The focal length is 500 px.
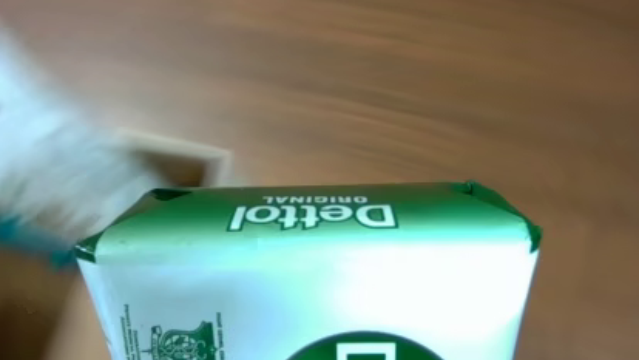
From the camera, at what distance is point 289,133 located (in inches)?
16.18

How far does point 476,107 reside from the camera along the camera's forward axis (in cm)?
39.6

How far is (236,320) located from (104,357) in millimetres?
354

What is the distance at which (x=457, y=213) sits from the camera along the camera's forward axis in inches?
2.53

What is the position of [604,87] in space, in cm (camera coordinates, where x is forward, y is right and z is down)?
(38.8, 22.2, -7.2)

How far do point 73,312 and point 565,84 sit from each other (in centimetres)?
42.0

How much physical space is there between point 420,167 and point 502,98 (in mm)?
88

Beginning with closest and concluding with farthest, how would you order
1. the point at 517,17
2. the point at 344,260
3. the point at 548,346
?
the point at 344,260
the point at 548,346
the point at 517,17

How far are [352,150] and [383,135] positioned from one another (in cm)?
2.8

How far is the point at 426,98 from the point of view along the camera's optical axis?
0.41 m

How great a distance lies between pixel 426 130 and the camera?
395 millimetres

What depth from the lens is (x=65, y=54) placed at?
0.47 meters

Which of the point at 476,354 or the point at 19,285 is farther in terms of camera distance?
the point at 19,285

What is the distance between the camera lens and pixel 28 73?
1.554ft

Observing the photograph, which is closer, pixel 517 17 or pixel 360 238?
pixel 360 238

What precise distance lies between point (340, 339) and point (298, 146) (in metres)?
0.35

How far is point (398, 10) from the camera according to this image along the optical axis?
17.34 inches

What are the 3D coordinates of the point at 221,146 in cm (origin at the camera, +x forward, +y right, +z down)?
(41.6, -8.0, -2.7)

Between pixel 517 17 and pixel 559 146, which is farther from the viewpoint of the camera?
pixel 517 17

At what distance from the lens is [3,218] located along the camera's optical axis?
0.31 meters

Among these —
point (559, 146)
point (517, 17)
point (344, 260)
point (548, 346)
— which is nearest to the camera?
point (344, 260)

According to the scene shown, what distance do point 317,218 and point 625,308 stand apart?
343 mm

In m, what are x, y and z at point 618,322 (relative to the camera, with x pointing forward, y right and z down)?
(0.324, 0.200, 0.095)
